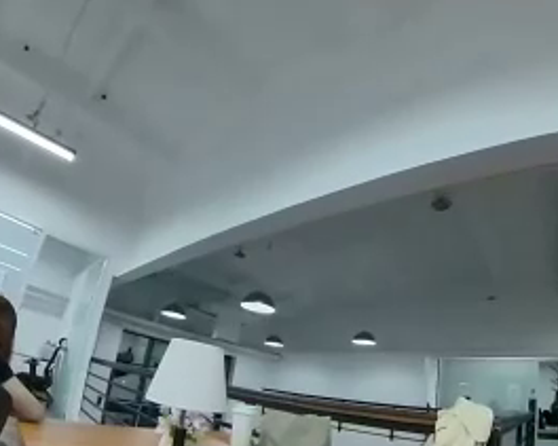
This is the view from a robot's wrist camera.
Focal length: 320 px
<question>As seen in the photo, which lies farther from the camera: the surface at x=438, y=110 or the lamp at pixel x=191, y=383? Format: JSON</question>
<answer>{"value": "surface at x=438, y=110"}</answer>
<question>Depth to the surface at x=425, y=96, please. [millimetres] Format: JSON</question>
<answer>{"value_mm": 1757}</answer>
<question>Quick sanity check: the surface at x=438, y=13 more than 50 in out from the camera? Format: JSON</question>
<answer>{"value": true}</answer>
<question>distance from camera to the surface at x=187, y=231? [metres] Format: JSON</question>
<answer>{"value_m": 3.161}</answer>
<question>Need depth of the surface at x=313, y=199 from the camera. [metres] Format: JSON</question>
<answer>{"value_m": 1.969}</answer>
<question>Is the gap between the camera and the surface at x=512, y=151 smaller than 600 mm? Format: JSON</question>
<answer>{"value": false}</answer>
